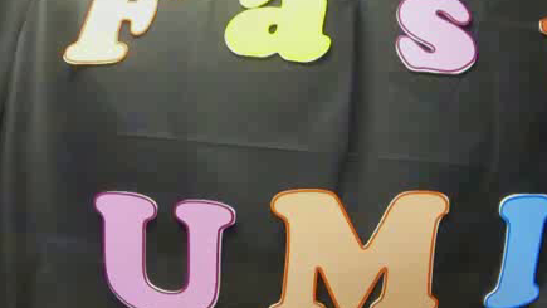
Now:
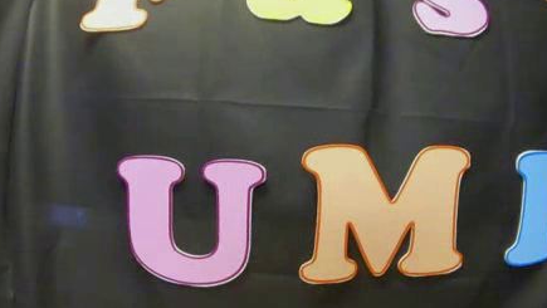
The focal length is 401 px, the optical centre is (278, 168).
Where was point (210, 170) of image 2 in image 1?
[181, 210]
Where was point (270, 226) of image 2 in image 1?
[241, 266]
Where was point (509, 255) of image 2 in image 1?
[489, 300]
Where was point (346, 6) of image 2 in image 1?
[325, 43]
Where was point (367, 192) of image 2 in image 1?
[338, 238]
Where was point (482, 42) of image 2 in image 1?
[468, 79]
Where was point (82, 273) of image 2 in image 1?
[60, 301]
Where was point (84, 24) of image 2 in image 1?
[67, 56]
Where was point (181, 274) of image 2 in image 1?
out of view
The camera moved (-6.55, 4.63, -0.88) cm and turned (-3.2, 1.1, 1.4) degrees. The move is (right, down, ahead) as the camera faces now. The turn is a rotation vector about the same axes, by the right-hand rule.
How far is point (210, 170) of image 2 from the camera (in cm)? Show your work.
Same point in image 1: (181, 210)
Lens distortion: too large to triangulate
Depth by eye ≈ 73.9 cm
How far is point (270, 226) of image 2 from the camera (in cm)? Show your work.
Same point in image 1: (241, 266)
Lens distortion: too large to triangulate
Depth by eye ≈ 73.9 cm
